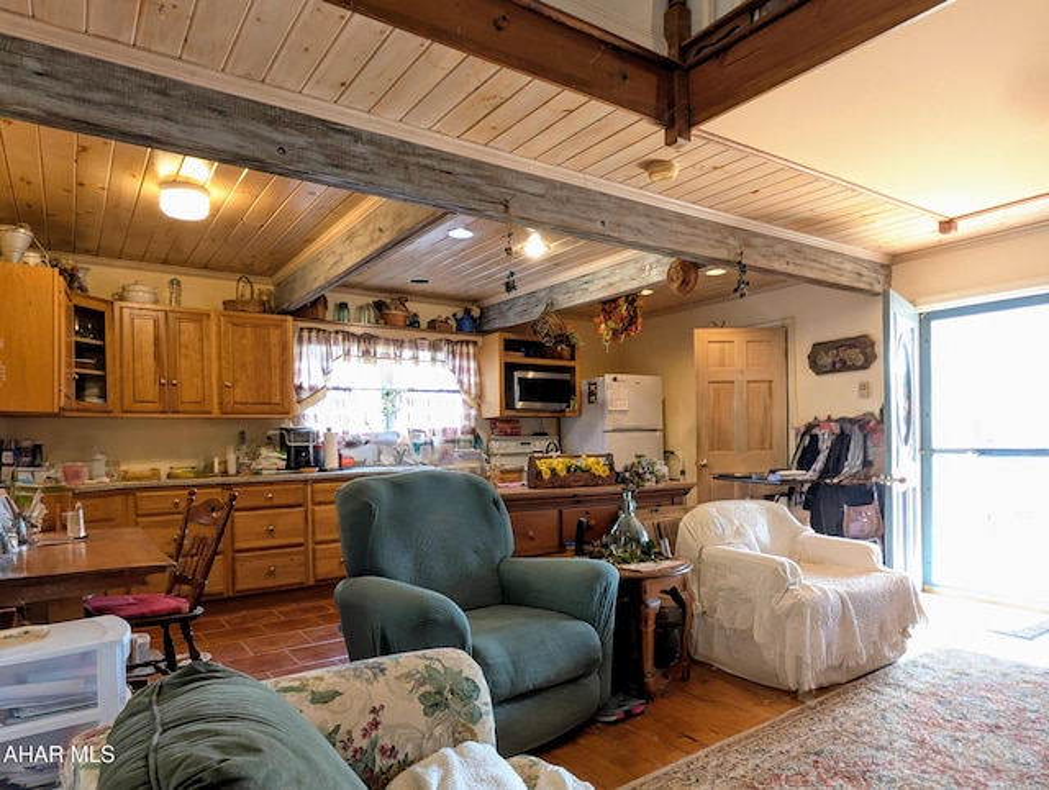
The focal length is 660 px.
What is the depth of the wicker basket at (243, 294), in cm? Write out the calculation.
Edges: (223, 300), (266, 300)
Actual size ≈ 33.1 cm
Apparent size = 266 − 223 = 43 px
Distance = focal length × actual size / apparent size = 660 × 33.1 / 43 = 508.0 cm
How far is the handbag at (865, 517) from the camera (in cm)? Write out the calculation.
Edges: (874, 494), (874, 540)
Actual size ≈ 30.1 cm
Apparent size = 540 − 494 = 46 px
Distance = focal length × actual size / apparent size = 660 × 30.1 / 46 = 431.9 cm
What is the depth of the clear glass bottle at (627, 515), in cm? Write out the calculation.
Edges: (628, 489), (628, 544)
Actual size ≈ 27.2 cm
Apparent size = 544 − 489 = 55 px
Distance = focal length × actual size / apparent size = 660 × 27.2 / 55 = 326.4 cm
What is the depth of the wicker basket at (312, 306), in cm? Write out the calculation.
Edges: (292, 313), (326, 313)
Actual size ≈ 28.0 cm
Apparent size = 326 − 292 = 34 px
Distance = focal length × actual size / apparent size = 660 × 28.0 / 34 = 543.5 cm
